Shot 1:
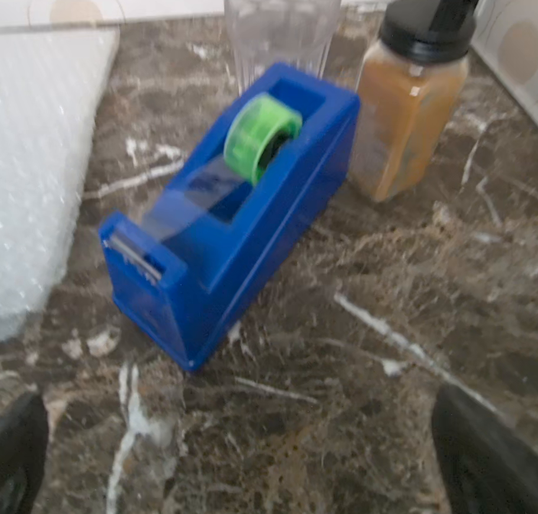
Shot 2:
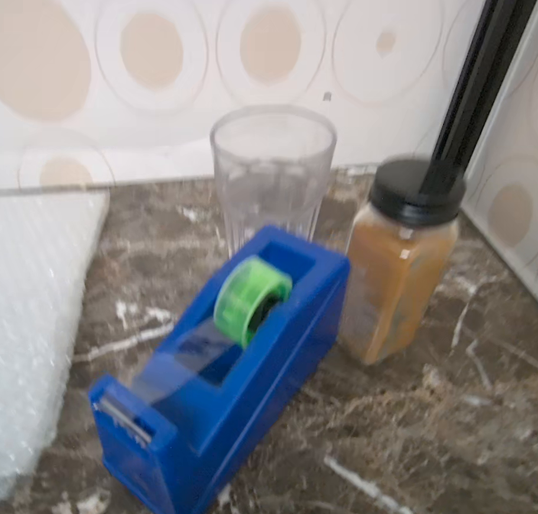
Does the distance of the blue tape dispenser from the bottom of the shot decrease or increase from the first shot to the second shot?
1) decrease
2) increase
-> 1
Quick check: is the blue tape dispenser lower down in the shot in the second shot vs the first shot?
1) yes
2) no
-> 1
